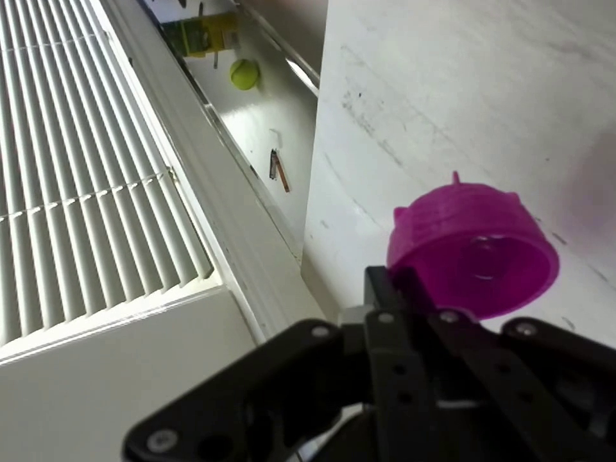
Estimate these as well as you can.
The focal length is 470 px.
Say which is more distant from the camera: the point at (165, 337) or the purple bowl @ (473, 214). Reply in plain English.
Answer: The farther one is the point at (165, 337).
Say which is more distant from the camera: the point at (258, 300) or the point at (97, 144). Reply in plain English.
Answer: The farther one is the point at (97, 144).
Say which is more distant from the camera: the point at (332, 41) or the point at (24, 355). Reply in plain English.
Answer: The farther one is the point at (24, 355).
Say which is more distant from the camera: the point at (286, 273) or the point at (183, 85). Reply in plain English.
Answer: The farther one is the point at (183, 85).
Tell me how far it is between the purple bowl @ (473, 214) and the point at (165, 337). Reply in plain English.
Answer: It comes to 370 mm.
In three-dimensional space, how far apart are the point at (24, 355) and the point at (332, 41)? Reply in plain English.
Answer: They're about 383 mm apart.
